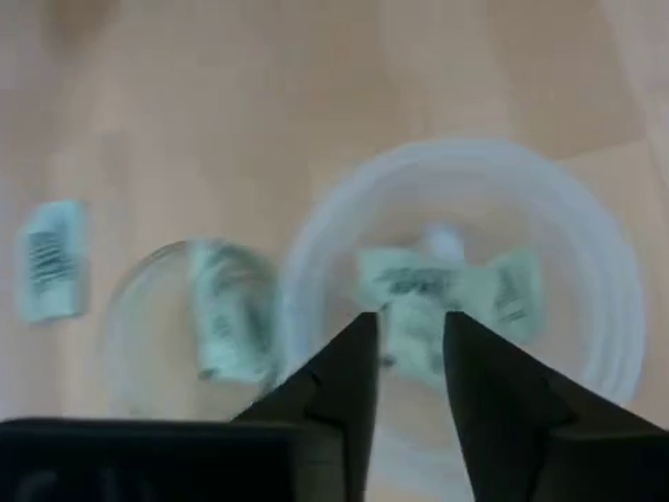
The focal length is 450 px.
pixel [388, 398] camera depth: 7 in
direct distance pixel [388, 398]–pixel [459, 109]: 5 in
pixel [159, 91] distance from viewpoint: 10 in
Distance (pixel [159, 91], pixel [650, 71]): 9 in
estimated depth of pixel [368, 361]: 3 in
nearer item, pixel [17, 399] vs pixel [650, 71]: pixel [650, 71]
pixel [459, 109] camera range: 8 in
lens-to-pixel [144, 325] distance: 9 in
